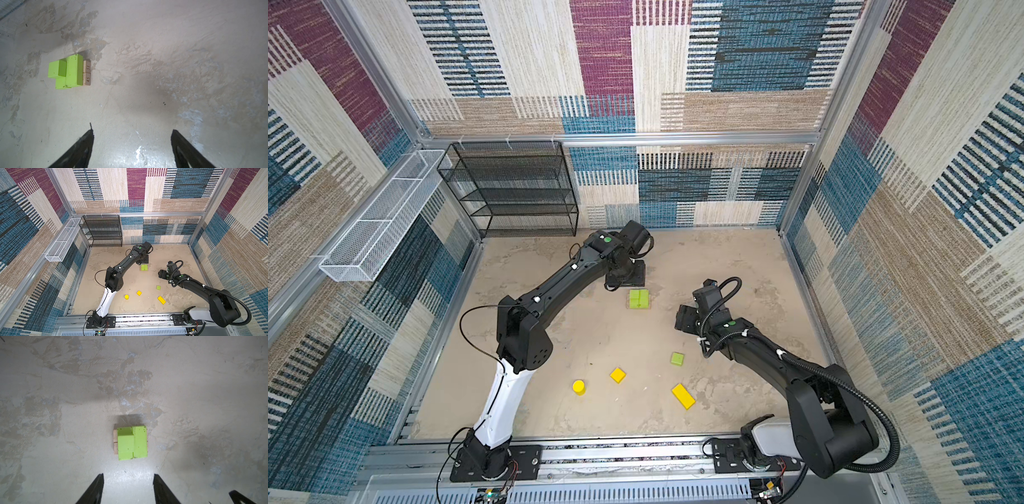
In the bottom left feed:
* **forward gripper travel left to the lime-green cube at pixel (125, 442) (centimetres):** 7
